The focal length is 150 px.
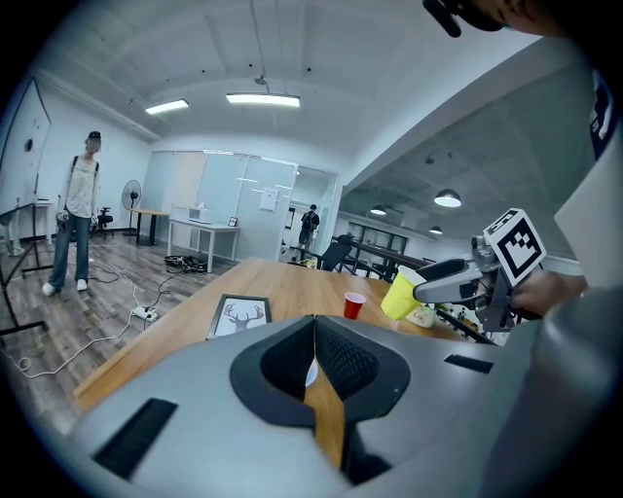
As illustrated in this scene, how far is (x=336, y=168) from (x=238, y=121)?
2.695 m

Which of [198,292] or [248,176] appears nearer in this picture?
[198,292]

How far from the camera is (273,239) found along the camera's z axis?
10.514 ft

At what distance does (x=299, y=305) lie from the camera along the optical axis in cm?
50.3

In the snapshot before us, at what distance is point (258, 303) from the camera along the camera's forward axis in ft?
1.442

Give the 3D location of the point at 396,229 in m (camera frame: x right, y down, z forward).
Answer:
(3.178, -0.625, 5.074)

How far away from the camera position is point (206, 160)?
2826 millimetres

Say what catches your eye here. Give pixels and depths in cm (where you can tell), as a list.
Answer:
- person [76, 226]
- yellow cup [402, 295]: 19.7 cm

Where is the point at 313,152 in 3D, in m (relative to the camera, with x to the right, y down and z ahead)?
(0.042, -2.131, 3.020)

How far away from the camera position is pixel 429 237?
16.133 ft

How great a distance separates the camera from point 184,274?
1.837 m

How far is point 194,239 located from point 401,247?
6.761 metres

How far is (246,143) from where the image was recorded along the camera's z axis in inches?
112.64

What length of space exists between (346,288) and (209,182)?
3.776m

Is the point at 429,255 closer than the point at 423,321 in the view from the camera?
No

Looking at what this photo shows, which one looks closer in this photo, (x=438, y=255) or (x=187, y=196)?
(x=187, y=196)

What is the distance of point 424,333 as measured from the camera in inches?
16.69

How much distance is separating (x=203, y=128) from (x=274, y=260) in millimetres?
3901
